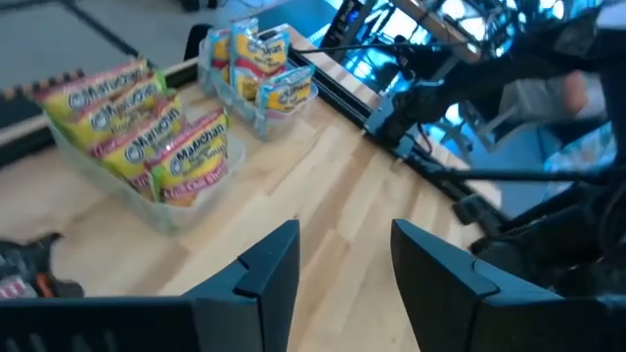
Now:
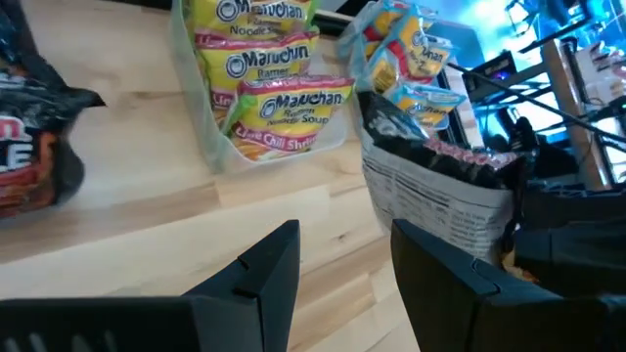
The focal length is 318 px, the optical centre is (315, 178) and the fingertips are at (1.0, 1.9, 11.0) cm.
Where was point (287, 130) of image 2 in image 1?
[200, 171]
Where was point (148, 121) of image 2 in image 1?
[98, 232]
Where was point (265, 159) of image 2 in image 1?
[201, 200]
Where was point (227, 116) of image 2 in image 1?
[152, 190]
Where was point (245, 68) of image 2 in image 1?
[141, 151]
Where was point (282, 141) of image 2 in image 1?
[202, 180]
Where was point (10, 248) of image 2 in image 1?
out of view
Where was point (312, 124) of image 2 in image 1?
[215, 156]
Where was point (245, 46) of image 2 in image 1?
[130, 136]
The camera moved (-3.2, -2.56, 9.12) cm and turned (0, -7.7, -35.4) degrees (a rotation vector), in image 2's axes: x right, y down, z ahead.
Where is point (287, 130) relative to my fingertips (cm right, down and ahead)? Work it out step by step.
Same point in image 1: (200, 171)
Lens distortion: small
Without the rotation = (200, 171) rotated by (0, 7.7, 35.4) degrees = (268, 121)
Disparity in x = 268 - 287 = -19 px
Pixels from centre = 268 - 315 = -47 px
Depth = (focal length * move right - pixels from centre * move ahead) / disparity = (318 * (-3.2) - (-47) * 9.12) / (-19) = (-1017.6 - (-428.64)) / (-19) = -588.96 / (-19) = 31.0 cm
Right of the camera = (x - centre x) * depth / focal length = (287 - 315) * 31.0 / 318 = -2.7 cm
Down from the camera = (y - centre y) * depth / focal length = (130 - 178) * 31.0 / 318 = -4.7 cm
Offset = (right, down, depth) - fingertips = (-2.7, -4.7, 31.0) - (1.0, 1.9, 11.0) = (-3.7, -6.6, 20.0) cm
Is that point where the fingertips would close? no
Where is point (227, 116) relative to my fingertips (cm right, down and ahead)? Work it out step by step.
Same point in image 1: (152, 190)
Lens distortion: small
Without the rotation = (152, 190) rotated by (0, 7.7, 35.4) degrees = (222, 110)
Disparity in y = 110 - 116 = -6 px, too small to triangulate
Estimated depth ≈ 28.3 cm
Right of the camera = (x - centre x) * depth / focal length = (227 - 315) * 28.3 / 318 = -7.8 cm
Down from the camera = (y - centre y) * depth / focal length = (116 - 178) * 28.3 / 318 = -5.5 cm
Offset = (right, down, depth) - fingertips = (-7.8, -5.5, 28.3) - (1.0, 1.9, 11.0) = (-8.8, -7.4, 17.3) cm
Is that point where the fingertips would close? no
